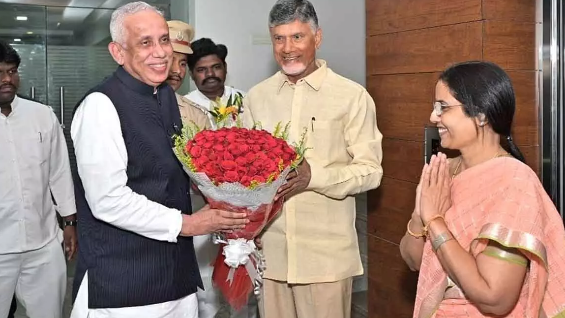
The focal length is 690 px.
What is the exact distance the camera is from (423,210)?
2083 millimetres

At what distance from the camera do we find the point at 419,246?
2.27 meters

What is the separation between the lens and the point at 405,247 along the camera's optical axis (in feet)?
7.66

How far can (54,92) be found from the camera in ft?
18.3

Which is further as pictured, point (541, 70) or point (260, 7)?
point (260, 7)

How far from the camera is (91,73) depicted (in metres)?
5.68

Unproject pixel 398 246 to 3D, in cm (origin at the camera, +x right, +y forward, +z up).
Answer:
(65, 389, -49)

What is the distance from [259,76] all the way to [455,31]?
2500 millimetres

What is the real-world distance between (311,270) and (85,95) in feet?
3.89

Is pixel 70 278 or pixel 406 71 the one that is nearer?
pixel 406 71

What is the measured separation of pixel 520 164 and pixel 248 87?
3.73 m

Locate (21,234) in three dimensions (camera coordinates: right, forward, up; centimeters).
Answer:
(-140, 376, -40)

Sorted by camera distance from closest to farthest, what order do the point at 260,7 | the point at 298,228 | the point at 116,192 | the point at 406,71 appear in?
the point at 116,192
the point at 298,228
the point at 406,71
the point at 260,7

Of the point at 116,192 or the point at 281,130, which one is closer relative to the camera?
the point at 116,192

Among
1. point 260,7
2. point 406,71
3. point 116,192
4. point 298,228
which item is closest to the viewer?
point 116,192

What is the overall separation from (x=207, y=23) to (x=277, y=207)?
313 cm

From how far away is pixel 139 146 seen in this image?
7.88ft

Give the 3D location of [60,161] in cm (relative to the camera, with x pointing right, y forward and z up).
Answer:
(-129, 406, -2)

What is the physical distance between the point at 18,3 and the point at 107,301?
12.4ft

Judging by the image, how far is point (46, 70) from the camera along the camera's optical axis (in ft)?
18.2

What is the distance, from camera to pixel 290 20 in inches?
119

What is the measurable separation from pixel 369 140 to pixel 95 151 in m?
1.23

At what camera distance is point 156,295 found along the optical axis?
244cm
